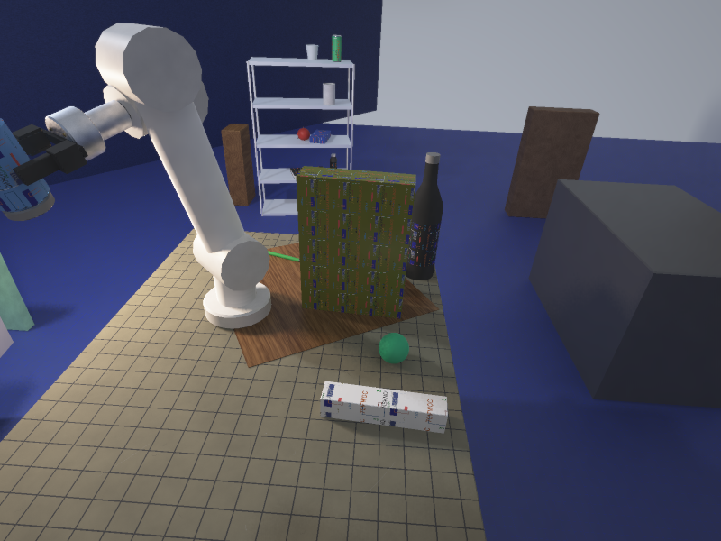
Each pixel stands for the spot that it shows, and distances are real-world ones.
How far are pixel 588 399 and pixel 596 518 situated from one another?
0.451 m

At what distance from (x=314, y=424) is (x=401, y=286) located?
0.323 m

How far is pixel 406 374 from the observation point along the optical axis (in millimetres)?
756

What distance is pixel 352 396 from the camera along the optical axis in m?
0.655

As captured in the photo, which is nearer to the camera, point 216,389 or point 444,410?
point 444,410

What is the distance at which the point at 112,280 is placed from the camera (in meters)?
2.034

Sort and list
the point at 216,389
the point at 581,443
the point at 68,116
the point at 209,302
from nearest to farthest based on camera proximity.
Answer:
the point at 68,116, the point at 216,389, the point at 209,302, the point at 581,443

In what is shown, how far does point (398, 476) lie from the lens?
1.933 ft

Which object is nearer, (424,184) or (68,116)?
(68,116)

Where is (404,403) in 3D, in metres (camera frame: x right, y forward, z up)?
(0.068, 0.647, -0.206)

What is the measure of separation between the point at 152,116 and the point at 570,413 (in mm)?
1515

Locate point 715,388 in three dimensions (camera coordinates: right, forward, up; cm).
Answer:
(122.7, 144.3, -40.7)

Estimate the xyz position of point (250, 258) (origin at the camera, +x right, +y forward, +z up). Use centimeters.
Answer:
(-21.0, 79.3, 2.3)

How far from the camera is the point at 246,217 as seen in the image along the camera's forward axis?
270.2 centimetres

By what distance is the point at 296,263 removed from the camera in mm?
1069

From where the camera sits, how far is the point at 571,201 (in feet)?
5.769

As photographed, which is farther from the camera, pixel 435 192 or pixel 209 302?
pixel 435 192

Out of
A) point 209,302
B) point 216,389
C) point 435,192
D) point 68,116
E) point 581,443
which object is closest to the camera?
point 68,116

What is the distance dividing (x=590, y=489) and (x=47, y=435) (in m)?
1.345

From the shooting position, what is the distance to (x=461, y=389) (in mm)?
1523

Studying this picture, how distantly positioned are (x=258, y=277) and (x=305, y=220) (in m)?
0.148

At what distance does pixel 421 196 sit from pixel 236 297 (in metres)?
0.452

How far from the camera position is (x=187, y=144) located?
64.2 cm
